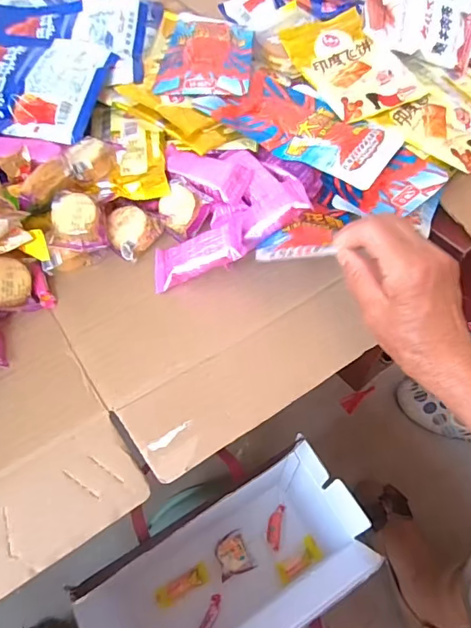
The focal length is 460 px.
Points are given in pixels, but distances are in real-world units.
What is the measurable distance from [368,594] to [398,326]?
57.7cm

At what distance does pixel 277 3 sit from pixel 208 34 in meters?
0.146

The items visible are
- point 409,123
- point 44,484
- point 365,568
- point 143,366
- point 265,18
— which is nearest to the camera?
point 44,484

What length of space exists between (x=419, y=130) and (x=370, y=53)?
0.119 meters

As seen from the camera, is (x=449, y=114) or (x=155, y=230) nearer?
(x=155, y=230)

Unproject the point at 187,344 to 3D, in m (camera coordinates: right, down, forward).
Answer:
(-0.041, 0.026, 0.396)

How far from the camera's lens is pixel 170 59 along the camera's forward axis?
0.520m

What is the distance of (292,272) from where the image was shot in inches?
16.59

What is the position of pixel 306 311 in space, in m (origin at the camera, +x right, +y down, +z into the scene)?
(0.063, -0.002, 0.408)

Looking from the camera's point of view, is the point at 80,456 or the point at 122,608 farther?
the point at 122,608

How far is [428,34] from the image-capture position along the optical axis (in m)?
0.517

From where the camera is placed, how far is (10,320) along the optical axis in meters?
0.398

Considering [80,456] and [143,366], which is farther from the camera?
[143,366]

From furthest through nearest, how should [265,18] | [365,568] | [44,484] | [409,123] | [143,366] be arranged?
[265,18] → [409,123] → [365,568] → [143,366] → [44,484]

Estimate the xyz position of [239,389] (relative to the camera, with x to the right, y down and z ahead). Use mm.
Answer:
(3, 62, 376)

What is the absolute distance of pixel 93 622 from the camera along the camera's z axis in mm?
601

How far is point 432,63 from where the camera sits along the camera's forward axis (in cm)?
53.0

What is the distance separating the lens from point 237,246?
1.283ft

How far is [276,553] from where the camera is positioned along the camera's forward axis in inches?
25.14

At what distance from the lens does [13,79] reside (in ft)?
1.589

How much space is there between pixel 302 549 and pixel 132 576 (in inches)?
9.51

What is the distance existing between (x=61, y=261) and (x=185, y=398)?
6.53 inches

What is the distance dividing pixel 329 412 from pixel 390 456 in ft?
0.427
